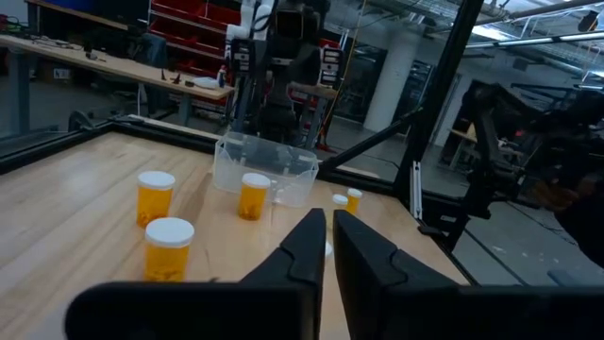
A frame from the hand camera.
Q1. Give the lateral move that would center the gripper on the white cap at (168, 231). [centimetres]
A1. Left 14.1 centimetres.

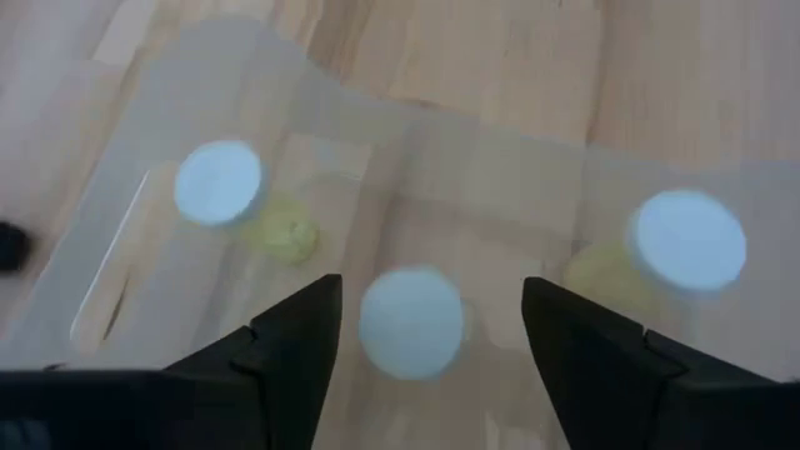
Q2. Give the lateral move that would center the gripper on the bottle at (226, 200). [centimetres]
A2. Left 5.7 centimetres.

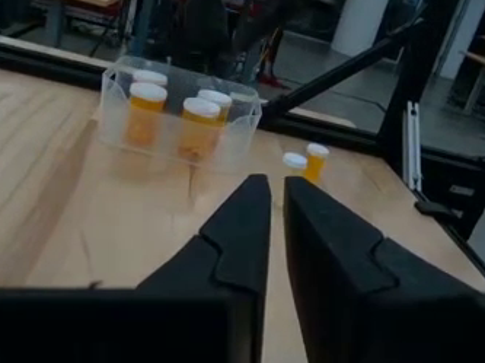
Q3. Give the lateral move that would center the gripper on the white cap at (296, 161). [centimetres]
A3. Right 5.2 centimetres.

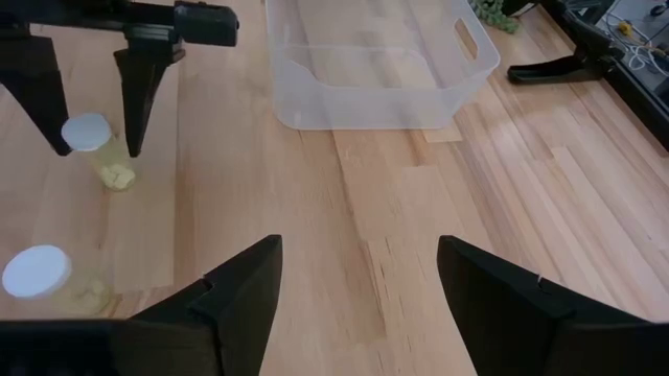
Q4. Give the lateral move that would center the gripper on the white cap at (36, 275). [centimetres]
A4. Left 15.7 centimetres.

